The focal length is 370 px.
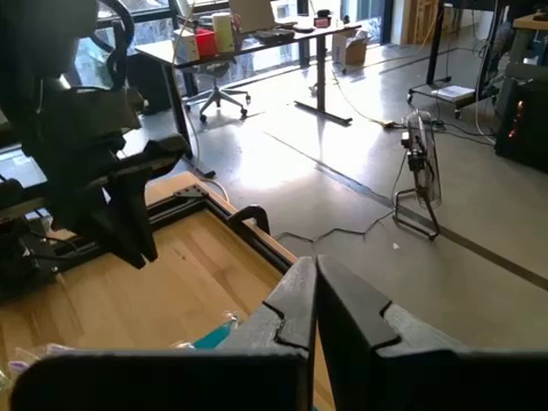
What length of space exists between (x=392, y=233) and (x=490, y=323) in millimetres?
671

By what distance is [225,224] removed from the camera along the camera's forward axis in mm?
770

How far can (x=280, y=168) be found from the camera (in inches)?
105.73

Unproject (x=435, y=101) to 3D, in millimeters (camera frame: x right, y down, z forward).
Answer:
(1540, -995, 3460)

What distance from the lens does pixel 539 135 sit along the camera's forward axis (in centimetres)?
237.0

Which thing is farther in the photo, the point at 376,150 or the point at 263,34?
the point at 376,150

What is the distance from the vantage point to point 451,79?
364.0cm

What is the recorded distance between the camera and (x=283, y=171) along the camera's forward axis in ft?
8.648

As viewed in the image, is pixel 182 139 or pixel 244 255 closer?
pixel 182 139

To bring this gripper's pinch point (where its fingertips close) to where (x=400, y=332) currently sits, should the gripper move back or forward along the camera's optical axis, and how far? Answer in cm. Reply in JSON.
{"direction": "back", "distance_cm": 4.7}

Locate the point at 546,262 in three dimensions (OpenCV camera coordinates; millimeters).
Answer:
(1312, 272, 1725)

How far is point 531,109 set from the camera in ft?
7.788

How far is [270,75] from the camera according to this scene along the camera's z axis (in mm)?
4502

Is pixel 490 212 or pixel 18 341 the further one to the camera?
pixel 490 212

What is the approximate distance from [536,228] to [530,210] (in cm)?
17.7

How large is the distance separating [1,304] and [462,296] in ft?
5.372

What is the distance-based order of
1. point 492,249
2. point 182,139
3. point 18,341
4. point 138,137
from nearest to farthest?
point 182,139
point 18,341
point 492,249
point 138,137

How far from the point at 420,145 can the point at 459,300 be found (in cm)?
79.7

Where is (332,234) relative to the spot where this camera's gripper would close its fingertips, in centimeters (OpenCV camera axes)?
(31.4, 14.3, 193.1)

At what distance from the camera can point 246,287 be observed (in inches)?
24.64

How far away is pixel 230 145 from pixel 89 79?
162.3 centimetres

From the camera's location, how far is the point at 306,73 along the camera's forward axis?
14.582ft

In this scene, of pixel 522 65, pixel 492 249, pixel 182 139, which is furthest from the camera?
pixel 522 65

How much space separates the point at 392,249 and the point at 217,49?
5.246ft

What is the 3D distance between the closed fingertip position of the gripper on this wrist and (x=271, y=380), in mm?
76

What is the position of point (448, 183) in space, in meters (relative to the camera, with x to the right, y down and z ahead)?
(1.139, -0.145, 2.375)

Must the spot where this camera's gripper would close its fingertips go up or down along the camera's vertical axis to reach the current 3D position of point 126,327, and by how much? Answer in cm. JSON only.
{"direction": "down", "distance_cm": 17.0}
